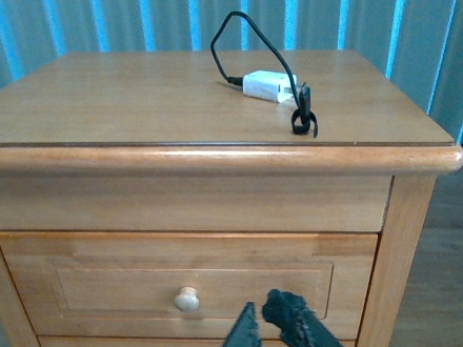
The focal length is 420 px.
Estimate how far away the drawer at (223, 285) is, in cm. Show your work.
Physical size ≈ 37.5 cm
Endpoints: (14, 284), (366, 286)
Size in the image = √((366 - 14)² + (286 - 284)²) = 352 px
Distance = focal length · physical size / size in the image = 420 · 37.5 / 352 = 44.7 cm
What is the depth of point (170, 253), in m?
0.420
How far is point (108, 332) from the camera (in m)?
0.488
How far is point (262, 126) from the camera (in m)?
0.384
